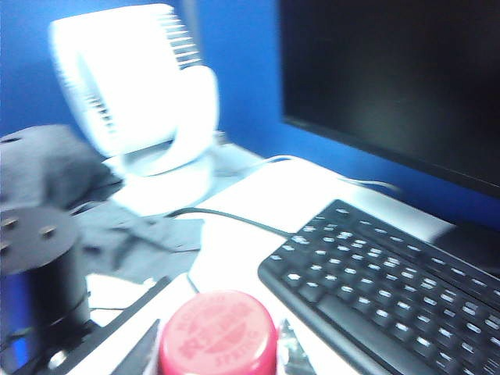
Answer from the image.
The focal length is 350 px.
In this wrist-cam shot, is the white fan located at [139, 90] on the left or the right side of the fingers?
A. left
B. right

A. left

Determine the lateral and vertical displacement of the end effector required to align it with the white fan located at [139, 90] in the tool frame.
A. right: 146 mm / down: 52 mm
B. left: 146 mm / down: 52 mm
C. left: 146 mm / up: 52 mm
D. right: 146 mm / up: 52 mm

B. left: 146 mm / down: 52 mm

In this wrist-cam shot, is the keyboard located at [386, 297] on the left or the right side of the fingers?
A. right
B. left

A. right

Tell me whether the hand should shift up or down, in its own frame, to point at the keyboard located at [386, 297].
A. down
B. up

A. down

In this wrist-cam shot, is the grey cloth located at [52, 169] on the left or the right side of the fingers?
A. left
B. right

A. left

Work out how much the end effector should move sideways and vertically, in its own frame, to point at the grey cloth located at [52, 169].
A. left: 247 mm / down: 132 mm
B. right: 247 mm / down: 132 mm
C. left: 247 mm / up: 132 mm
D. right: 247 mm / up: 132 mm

A. left: 247 mm / down: 132 mm

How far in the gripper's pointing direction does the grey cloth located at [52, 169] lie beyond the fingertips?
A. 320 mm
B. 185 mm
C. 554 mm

A. 320 mm

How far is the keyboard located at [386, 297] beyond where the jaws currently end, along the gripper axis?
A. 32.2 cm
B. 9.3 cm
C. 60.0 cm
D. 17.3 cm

D. 17.3 cm

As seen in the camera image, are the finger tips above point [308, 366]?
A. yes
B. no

A. yes

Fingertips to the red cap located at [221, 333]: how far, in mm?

4 mm

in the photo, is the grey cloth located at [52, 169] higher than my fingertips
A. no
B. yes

B. yes

